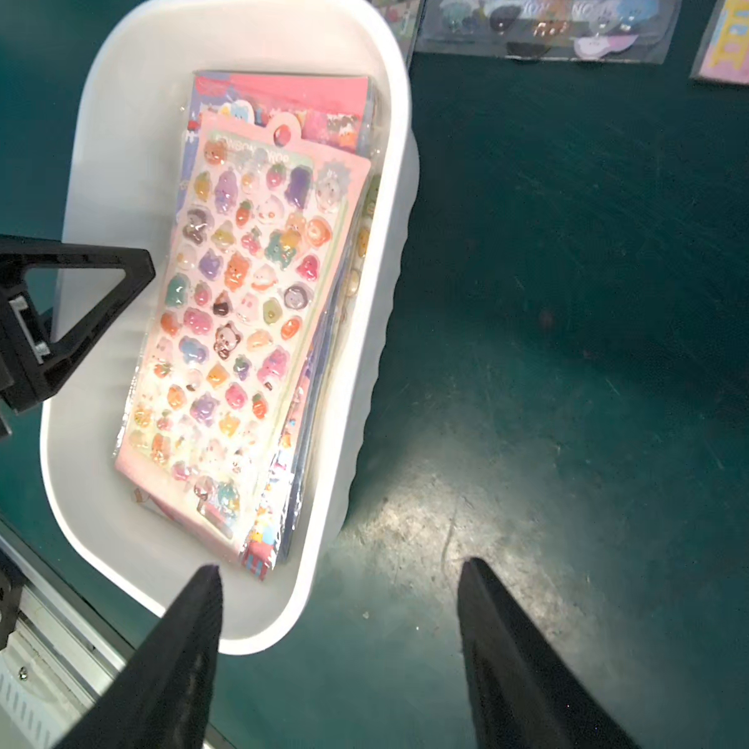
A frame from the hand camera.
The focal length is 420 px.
Straight-line range from the fingertips to the white storage box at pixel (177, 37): 23cm.
